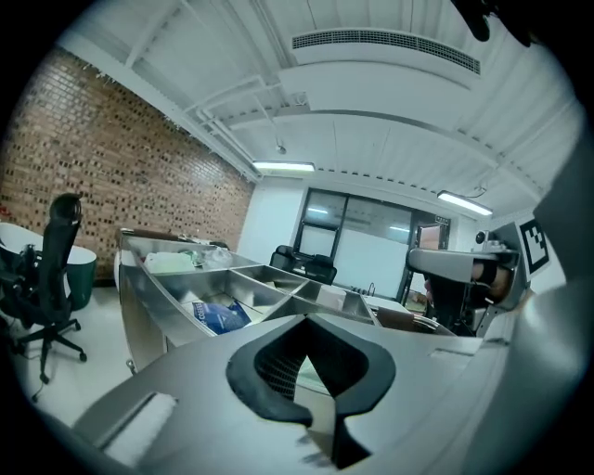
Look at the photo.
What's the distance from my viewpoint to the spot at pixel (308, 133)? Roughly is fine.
175 cm.
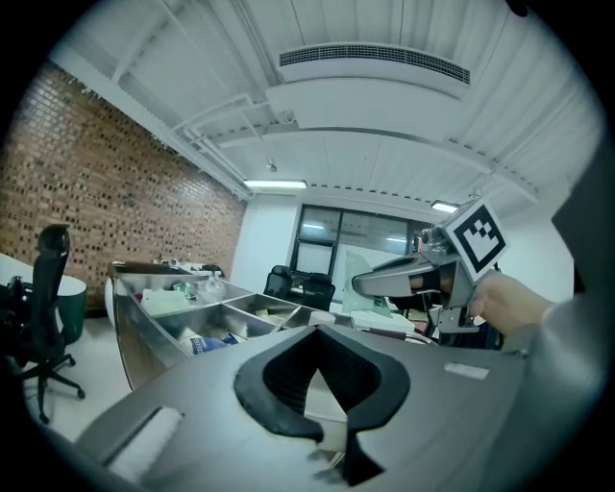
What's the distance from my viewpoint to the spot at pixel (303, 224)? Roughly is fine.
320 cm.
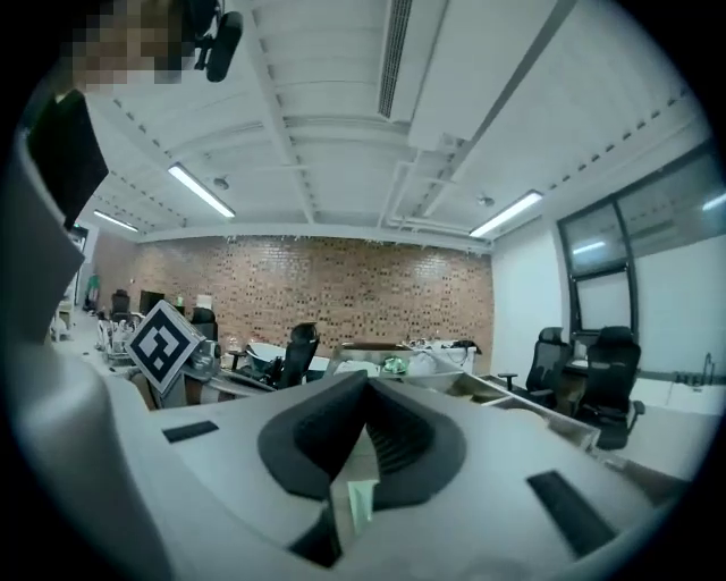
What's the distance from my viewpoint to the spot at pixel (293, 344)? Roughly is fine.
130 cm.
